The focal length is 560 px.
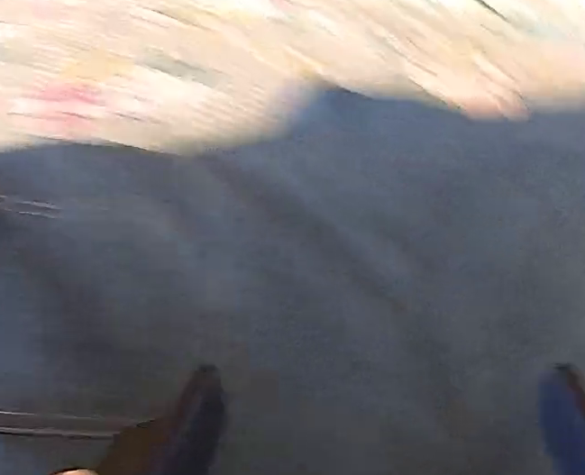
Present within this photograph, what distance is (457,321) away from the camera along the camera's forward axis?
0.651 feet

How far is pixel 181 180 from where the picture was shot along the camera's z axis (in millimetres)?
235

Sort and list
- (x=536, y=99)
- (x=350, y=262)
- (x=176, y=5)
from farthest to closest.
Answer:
(x=176, y=5) → (x=536, y=99) → (x=350, y=262)

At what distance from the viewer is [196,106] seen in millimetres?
310

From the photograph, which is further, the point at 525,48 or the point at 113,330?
the point at 525,48

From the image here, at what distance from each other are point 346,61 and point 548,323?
0.232 m

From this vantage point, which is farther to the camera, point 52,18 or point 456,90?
point 52,18

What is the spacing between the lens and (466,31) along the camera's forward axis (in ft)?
1.414

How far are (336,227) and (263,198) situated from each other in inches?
1.31

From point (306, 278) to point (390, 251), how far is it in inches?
1.50

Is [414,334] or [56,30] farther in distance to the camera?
[56,30]

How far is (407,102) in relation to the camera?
308 mm

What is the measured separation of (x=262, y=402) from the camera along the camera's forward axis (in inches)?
6.66

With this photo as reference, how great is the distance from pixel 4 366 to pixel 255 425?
0.080m

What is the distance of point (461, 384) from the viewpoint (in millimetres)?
180

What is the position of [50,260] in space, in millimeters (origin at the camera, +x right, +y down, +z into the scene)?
(-89, 8, 190)

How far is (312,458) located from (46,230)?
0.128m

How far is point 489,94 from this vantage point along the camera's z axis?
13.69 inches

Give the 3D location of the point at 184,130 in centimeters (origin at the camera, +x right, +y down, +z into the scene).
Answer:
(-5.9, -5.7, 29.3)

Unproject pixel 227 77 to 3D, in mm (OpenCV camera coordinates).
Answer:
(-42, -99, 336)

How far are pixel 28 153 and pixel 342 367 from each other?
163mm

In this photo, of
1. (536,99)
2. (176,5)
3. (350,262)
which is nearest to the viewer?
(350,262)

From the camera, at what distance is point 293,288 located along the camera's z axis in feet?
0.662
